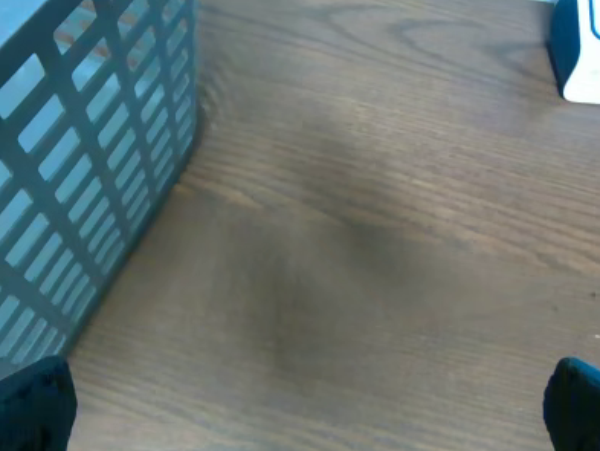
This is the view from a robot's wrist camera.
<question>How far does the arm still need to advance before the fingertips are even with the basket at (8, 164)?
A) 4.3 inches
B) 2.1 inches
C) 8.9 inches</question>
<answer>A</answer>
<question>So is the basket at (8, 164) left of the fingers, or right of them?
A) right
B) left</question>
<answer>B</answer>
